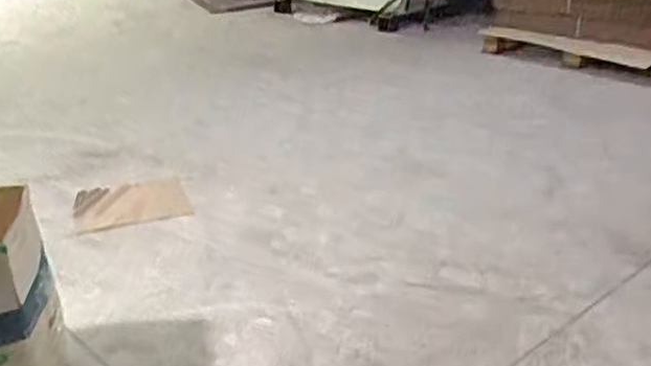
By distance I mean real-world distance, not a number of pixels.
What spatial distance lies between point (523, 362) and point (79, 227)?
130.6 cm

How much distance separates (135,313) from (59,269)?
0.300 meters

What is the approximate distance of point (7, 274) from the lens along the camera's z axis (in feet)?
4.227

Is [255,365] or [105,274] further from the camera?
[105,274]

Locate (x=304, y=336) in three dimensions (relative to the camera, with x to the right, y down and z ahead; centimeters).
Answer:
(-5.2, 36.1, 173.3)

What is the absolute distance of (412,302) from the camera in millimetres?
1861

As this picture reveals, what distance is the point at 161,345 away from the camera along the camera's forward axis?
5.526 ft

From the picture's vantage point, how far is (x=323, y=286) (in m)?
1.902

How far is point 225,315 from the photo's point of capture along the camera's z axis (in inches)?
71.10

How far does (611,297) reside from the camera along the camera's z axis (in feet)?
5.996

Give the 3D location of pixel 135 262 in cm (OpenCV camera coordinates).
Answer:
(-51.7, 21.8, 197.1)

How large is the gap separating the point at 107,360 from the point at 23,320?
32.4cm

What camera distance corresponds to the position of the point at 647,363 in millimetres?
1629

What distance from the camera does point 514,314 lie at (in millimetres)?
1791

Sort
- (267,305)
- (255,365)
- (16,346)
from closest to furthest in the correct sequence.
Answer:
(16,346), (255,365), (267,305)

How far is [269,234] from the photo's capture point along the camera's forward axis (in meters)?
2.096

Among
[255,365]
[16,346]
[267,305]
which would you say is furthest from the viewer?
[267,305]

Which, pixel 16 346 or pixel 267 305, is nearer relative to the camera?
pixel 16 346

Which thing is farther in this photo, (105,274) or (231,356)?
(105,274)

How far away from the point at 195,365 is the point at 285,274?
0.375 meters

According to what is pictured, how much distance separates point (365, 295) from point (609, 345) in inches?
22.30

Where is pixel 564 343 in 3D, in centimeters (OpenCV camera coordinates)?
(53.5, 36.3, 171.0)

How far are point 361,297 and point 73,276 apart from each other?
77.4 cm
